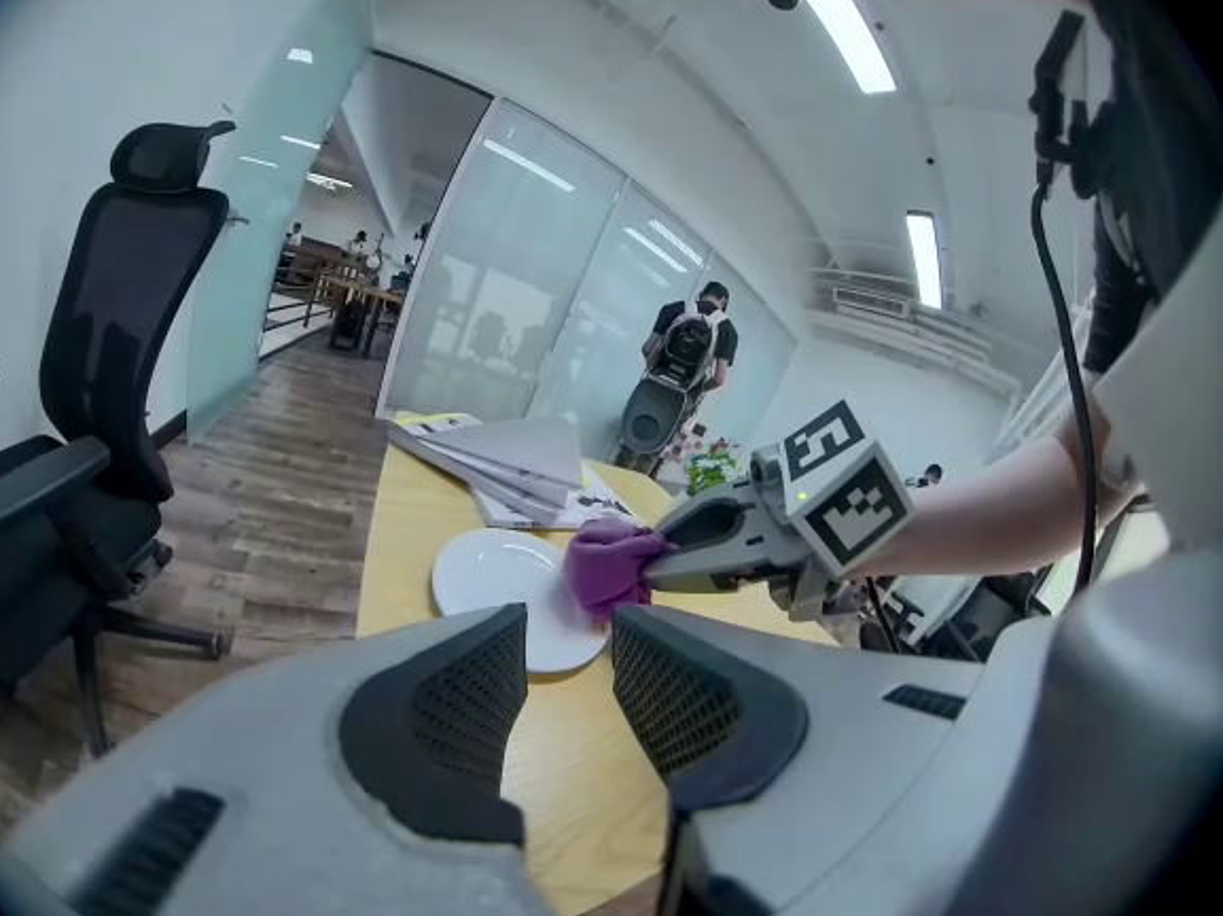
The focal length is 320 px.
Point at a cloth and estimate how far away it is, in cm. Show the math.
Pixel: (607, 556)
Endpoints: (568, 547), (642, 583)
Apparent size = √((642 − 568)² + (583 − 547)²) = 82 px
Physical size ≈ 6.6 cm
Distance = focal length × physical size ÷ apparent size = 320 × 6.6 ÷ 82 = 25.8 cm
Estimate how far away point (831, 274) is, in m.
3.018
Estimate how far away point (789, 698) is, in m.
0.046
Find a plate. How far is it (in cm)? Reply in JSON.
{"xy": [486, 569], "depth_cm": 26.6}
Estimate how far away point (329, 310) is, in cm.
361.1
